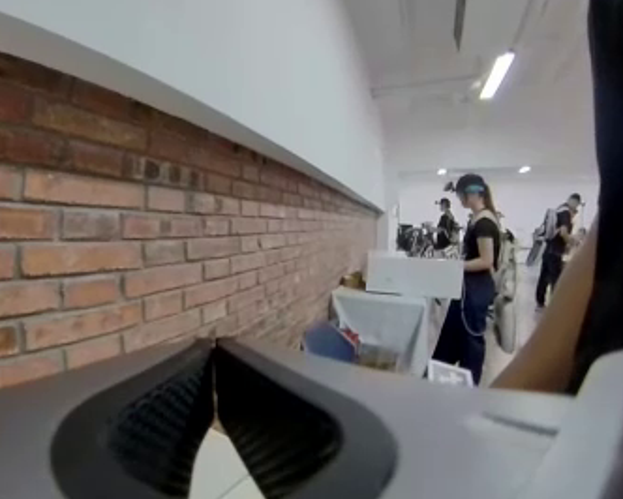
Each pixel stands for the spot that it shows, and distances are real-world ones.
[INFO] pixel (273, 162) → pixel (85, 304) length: 809 millimetres
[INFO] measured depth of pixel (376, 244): 4806 millimetres
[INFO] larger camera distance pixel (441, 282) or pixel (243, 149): pixel (441, 282)
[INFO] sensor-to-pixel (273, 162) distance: 1016 millimetres
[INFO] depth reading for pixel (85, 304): 373 millimetres
